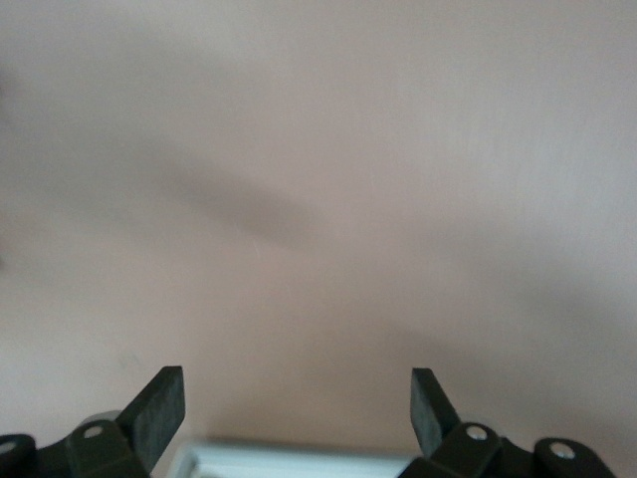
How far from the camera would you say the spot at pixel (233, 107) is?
28.9 centimeters
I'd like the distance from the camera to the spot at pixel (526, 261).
31.6 centimeters
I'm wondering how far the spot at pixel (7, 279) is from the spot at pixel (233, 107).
26.4 centimeters
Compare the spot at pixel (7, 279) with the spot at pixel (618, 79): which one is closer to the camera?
The spot at pixel (618, 79)
